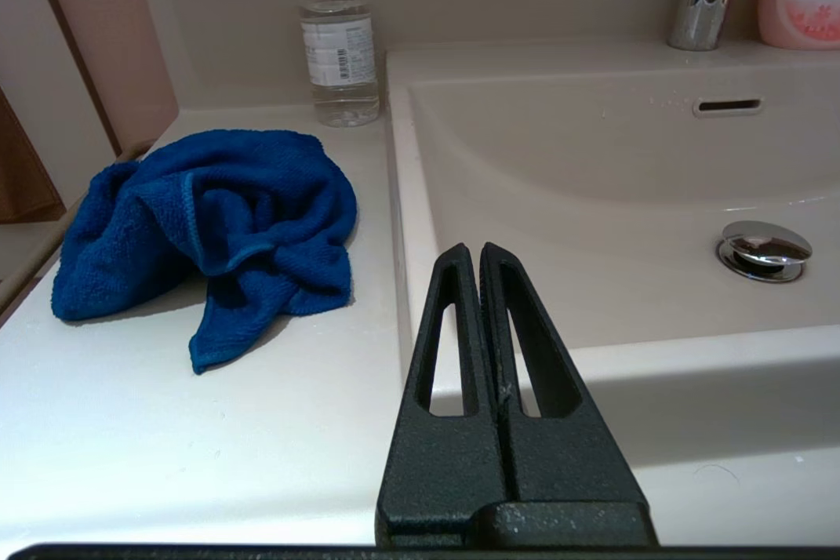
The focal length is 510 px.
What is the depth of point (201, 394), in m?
0.23
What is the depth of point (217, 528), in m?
0.18
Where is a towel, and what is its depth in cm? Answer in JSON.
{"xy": [210, 230], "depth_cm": 24.9}
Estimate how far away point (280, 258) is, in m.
0.26
